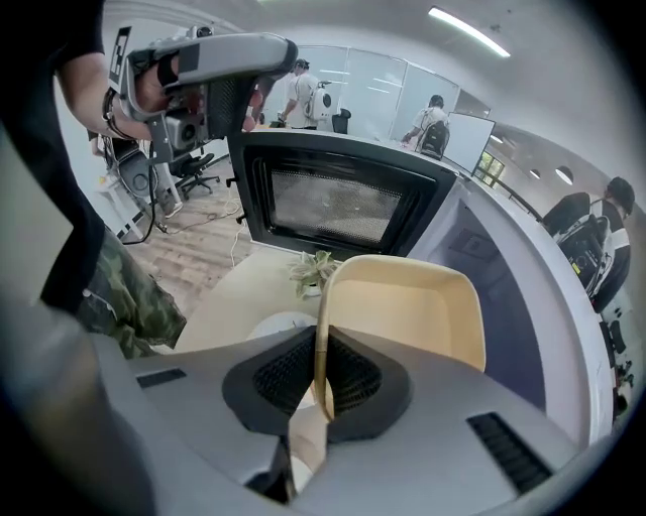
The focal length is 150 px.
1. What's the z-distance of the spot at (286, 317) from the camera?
About 0.262m
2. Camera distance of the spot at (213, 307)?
About 0.261m
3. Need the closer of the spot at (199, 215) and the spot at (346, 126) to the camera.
The spot at (199, 215)
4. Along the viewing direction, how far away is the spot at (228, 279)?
About 0.304m
